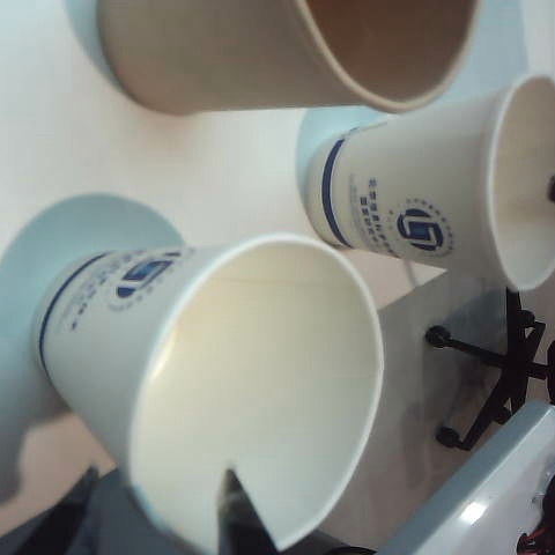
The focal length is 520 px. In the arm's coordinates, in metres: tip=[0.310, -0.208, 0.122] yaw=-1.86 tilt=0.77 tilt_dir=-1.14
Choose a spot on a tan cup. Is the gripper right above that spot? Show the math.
Tan cup: at (185, 57)
Spot straight below the gripper: (116, 457)
Gap right in the image ≈ 0.028 m
Gap up in the image ≈ 0.096 m
Image right, in the arm's axes = (cos(yaw), sin(yaw)) = (cos(-1.86), sin(-1.86)) = (-0.285, -0.958)
Image up, in the arm's axes = (-sin(yaw), cos(yaw)) = (0.958, -0.285)
Move = gap right × image right + gap up × image up = 0.028 × (-0.285, -0.958) + 0.096 × (0.958, -0.285) = (0.084, -0.054) m
Target = tip + move = (0.310, -0.208) + (0.084, -0.054) = (0.394, -0.262) m
Length of the move = √(0.084² + (-0.054)²) = 0.100 m
Lined up (within 0.02 m)? 0.100 ≥ 0.02, so no
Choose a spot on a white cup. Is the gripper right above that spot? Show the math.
White cup: at (437, 185)
Spot straight below the gripper: (116, 457)
Gap right in the image ≈ 0.117 m
Gap up in the image ≈ 0.069 m
Image right, in the arm's axes = (cos(yaw), sin(yaw)) = (cos(-1.86), sin(-1.86)) = (-0.285, -0.958)
Image up, in the arm's axes = (-sin(yaw), cos(yaw)) = (0.958, -0.285)
Move = gap right × image right + gap up × image up = 0.117 × (-0.285, -0.958) + 0.069 × (0.958, -0.285) = (0.033, -0.132) m
Target = tip + move = (0.310, -0.208) + (0.033, -0.132) = (0.343, -0.340) m
Length of the move = √(0.033² + (-0.132)²) = 0.136 m
Lined up (within 0.02 m)? 0.136 ≥ 0.02, so no
